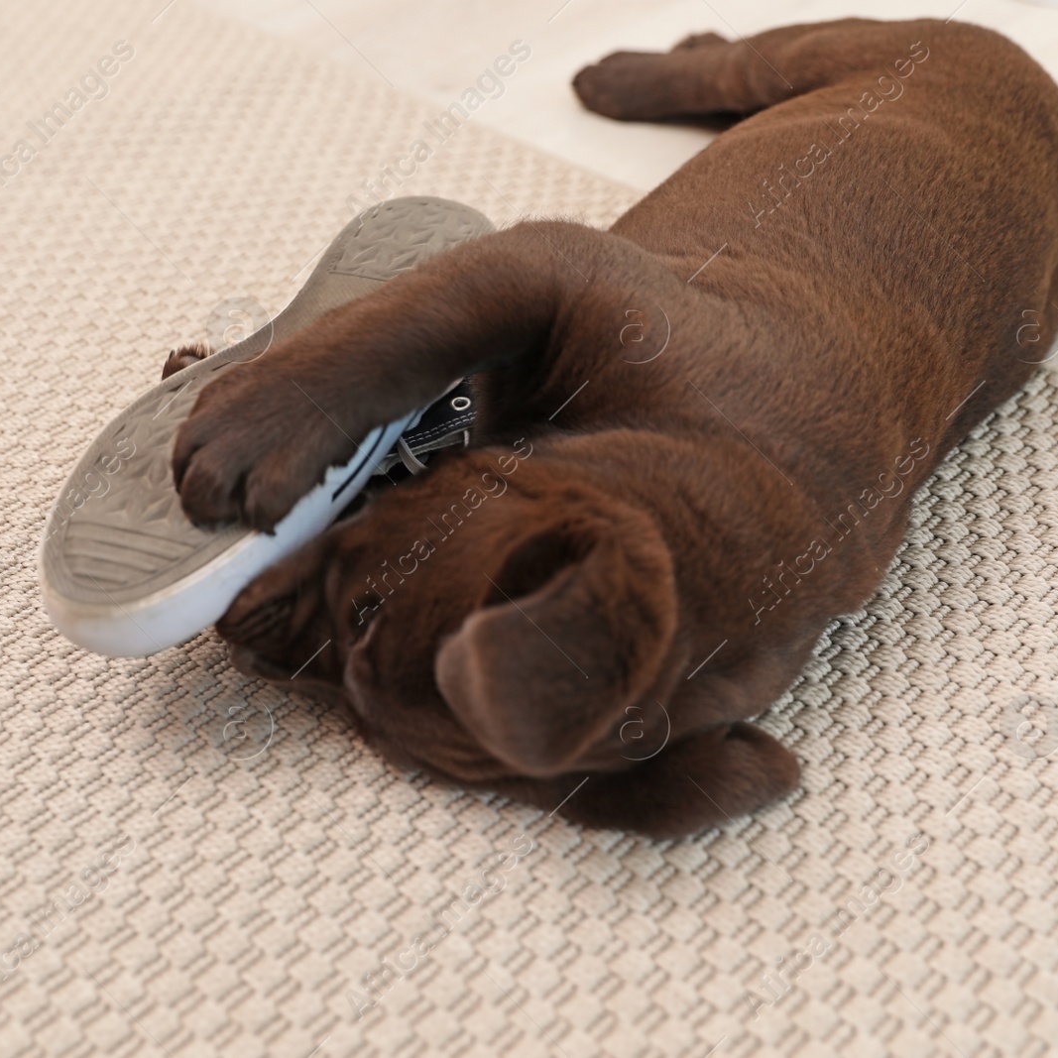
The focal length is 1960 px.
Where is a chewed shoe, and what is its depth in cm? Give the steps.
Location: (131, 475)
Opposite edges: (64, 634), (461, 205)
Apparent span = sqrt((461 - 64)^2 + (634 - 205)^2) = 585 px
Real span: about 23.2 cm
Distance from the camera = focal length * real span / apparent span = 1960 * 23.2 / 585 = 77.7 cm
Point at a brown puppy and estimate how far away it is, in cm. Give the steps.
Location: (665, 415)
Opposite edges: (340, 693), (1054, 90)
Apparent span = sqrt((1054 - 340)^2 + (693 - 90)^2) = 935 px
Real span: about 37.7 cm
Distance from the camera = focal length * real span / apparent span = 1960 * 37.7 / 935 = 79.0 cm
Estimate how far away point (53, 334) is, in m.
1.022
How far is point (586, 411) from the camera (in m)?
0.801
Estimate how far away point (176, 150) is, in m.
1.189
